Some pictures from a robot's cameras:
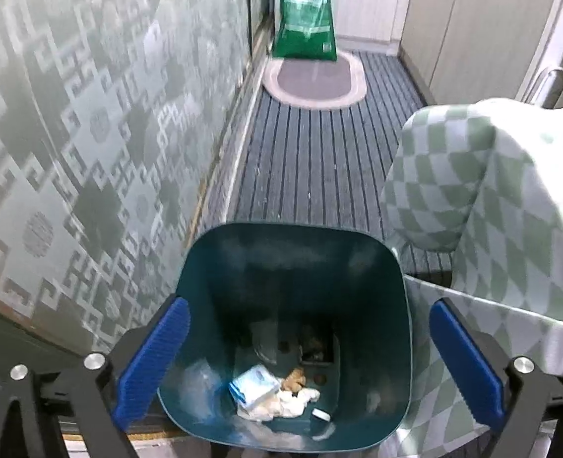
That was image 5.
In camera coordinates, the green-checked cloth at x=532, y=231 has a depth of 14 centimeters.
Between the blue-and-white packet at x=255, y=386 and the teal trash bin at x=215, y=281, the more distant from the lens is the blue-and-white packet.
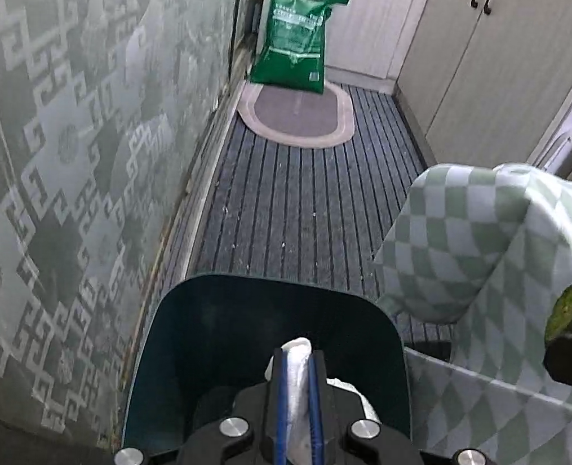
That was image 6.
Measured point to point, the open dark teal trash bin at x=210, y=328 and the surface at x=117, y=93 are 25 centimeters apart.
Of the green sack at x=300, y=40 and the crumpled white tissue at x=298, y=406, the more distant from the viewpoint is the green sack.
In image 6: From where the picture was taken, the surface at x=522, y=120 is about 55 centimeters away.
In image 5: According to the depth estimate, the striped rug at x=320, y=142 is 82 centimeters from the camera.
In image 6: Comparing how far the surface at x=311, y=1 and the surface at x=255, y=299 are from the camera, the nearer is the surface at x=255, y=299.
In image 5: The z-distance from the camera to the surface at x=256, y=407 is 44 centimeters.
